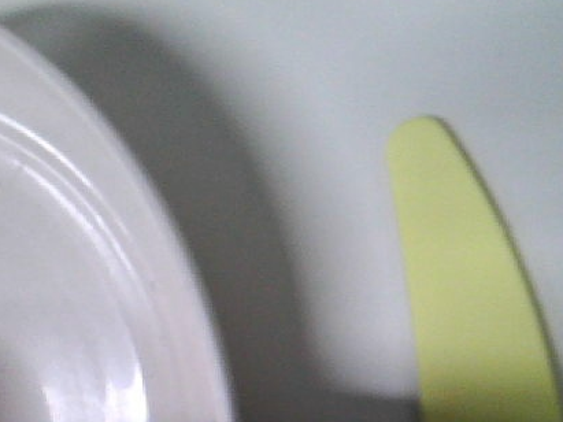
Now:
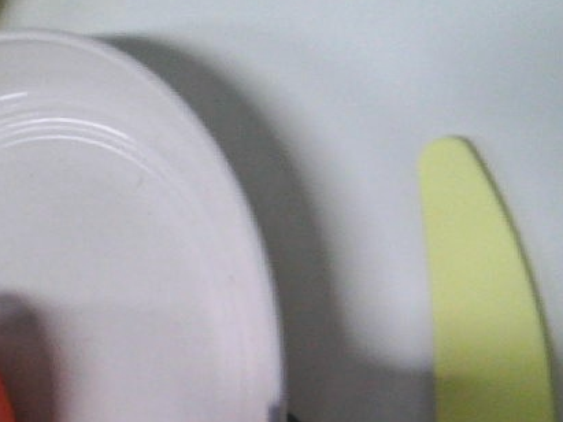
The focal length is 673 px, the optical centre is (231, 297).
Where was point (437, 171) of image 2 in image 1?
[412, 162]
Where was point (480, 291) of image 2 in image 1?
[470, 302]
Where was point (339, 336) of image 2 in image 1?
[308, 361]
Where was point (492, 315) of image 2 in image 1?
[486, 331]
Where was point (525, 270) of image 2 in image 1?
[522, 275]
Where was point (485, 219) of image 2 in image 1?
[471, 217]
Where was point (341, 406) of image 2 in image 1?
out of view
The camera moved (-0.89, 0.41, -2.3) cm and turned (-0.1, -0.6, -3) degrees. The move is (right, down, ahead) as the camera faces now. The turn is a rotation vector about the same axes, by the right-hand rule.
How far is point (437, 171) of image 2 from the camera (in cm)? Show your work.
Match in image 1: (412, 162)
Lens distortion: small
Without the rotation = (412, 162) rotated by (0.1, 0.6, 3) degrees = (427, 170)
Disparity in x = 427 - 437 = -10 px
Pixels from centre = 427 - 231 = 196 px
Depth = (focal length · move right - pixels from centre · move ahead) / disparity = (673 · (-0.89) - 196 · (-2.3)) / (-10) = (-598.97 - (-450.8)) / (-10) = -148.17 / (-10) = 14.8 cm
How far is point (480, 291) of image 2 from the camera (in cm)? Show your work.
Match in image 1: (470, 302)
Lens distortion: small
Without the rotation = (470, 302) rotated by (0.1, 0.6, 3) degrees = (477, 314)
Disparity in y = 314 - 291 = 23 px
Pixels from centre = 314 - 297 = 17 px
Depth = (focal length · move down - pixels from centre · move ahead) / disparity = (673 · 0.41 - 17 · (-2.3)) / 23 = (275.93 - (-39.1)) / 23 = 315.03 / 23 = 13.7 cm
